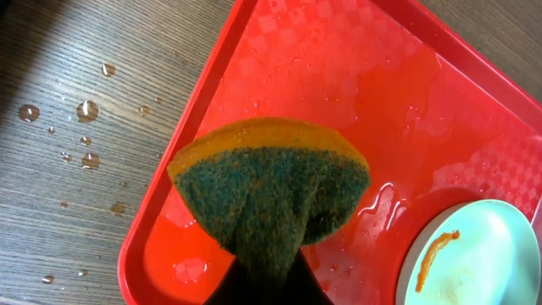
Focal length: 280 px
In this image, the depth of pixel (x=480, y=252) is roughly 0.287m.
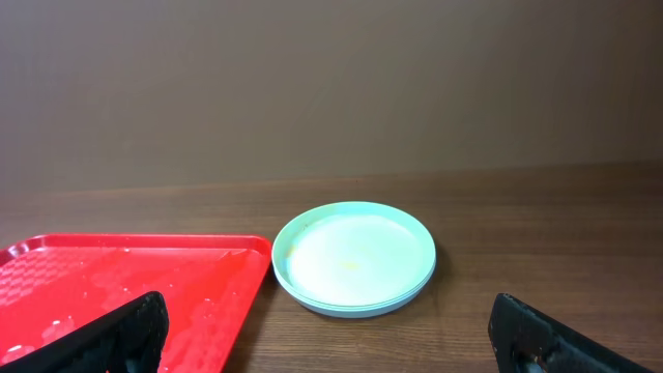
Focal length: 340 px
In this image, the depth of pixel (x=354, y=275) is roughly 0.367m.
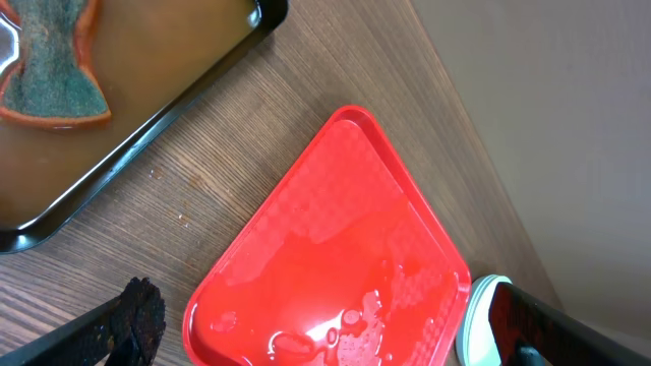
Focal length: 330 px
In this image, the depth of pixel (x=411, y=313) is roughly 0.462m.
